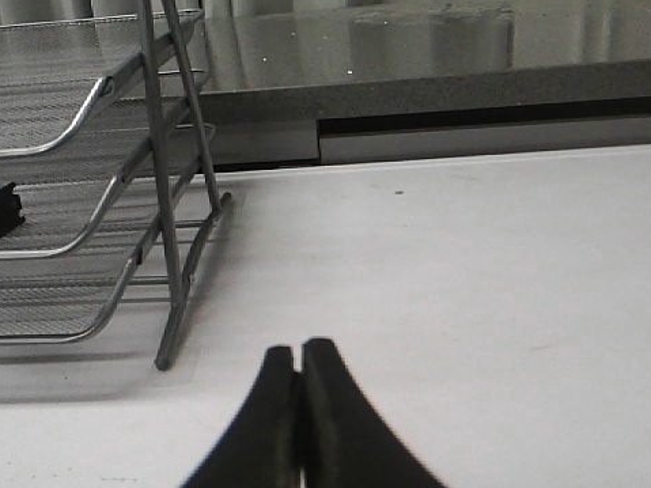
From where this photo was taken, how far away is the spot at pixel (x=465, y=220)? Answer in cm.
58.7cm
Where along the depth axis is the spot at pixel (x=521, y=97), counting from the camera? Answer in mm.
673mm
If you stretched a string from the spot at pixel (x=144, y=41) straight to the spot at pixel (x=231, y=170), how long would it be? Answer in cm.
31.1cm
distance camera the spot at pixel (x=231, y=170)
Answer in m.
0.740m
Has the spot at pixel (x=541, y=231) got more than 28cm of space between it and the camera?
Yes
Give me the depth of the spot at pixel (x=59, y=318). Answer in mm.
486mm
